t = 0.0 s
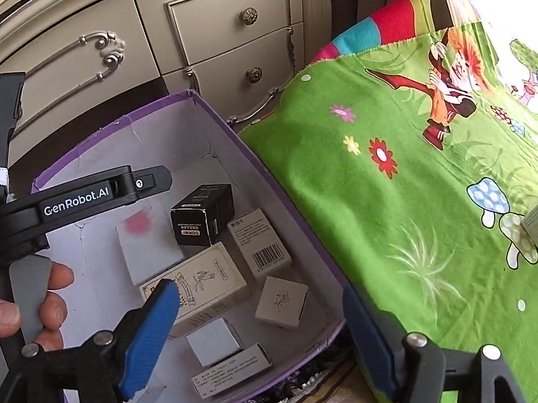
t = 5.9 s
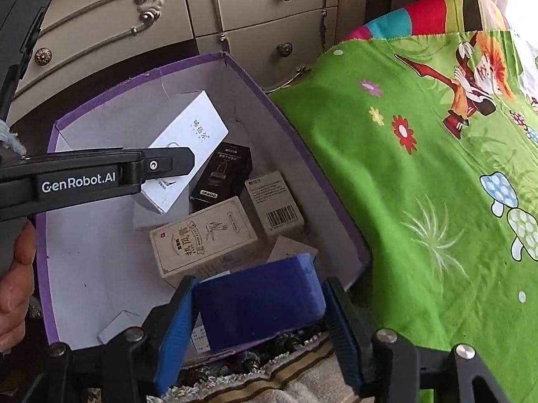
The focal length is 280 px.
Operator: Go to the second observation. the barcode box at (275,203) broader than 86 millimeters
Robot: nope
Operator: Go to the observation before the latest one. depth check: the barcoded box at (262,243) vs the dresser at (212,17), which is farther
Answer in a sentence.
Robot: From the camera's viewpoint, the farther of the barcoded box at (262,243) and the dresser at (212,17) is the dresser.
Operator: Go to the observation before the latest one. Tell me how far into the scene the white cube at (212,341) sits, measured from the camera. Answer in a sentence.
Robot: The white cube at (212,341) appears at a camera distance of 221 millimeters.
